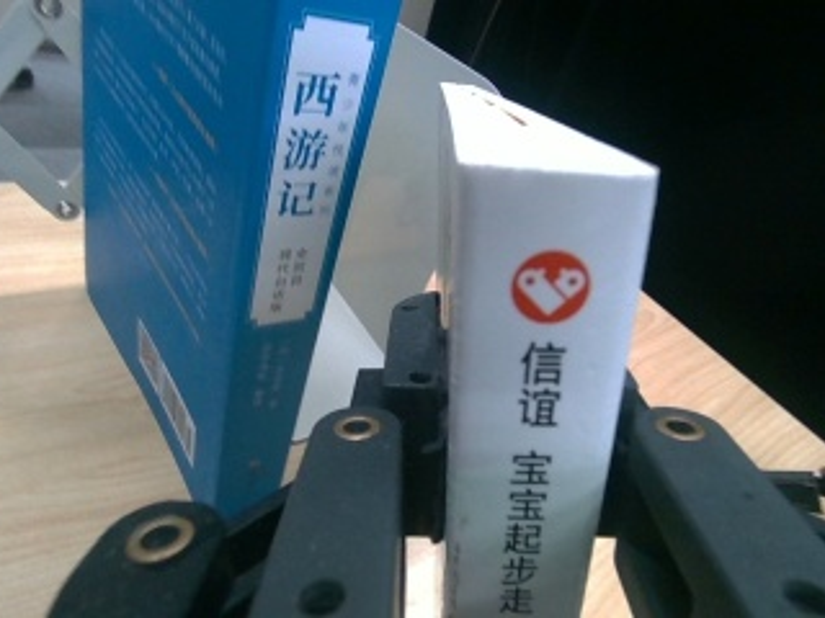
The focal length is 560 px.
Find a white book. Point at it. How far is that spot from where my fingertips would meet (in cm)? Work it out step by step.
Where the fingertips would meet: pixel (478, 341), depth ≈ 11.2 cm
White book: pixel (547, 194), depth ≈ 5.8 cm
Ahead = object depth - fingertip depth = 5.8 - 11.2 = -5.4 cm
Right of the fingertips ≈ 0.2 cm
Down from the fingertips ≈ -1.8 cm
Total distance = sqrt(ahead^2 + right^2 + down^2) = sqrt((-5.4)^2 + 0.2^2 + (-1.8)^2) = 5.7 cm
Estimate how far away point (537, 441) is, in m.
0.070
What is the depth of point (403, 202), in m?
0.304
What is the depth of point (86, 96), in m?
0.241
